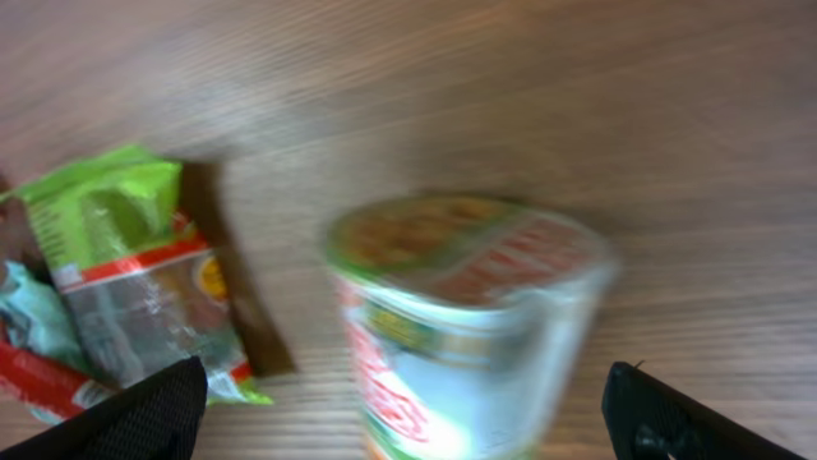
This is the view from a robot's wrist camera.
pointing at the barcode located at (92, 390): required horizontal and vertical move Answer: Left by 0.189 m and down by 0.120 m.
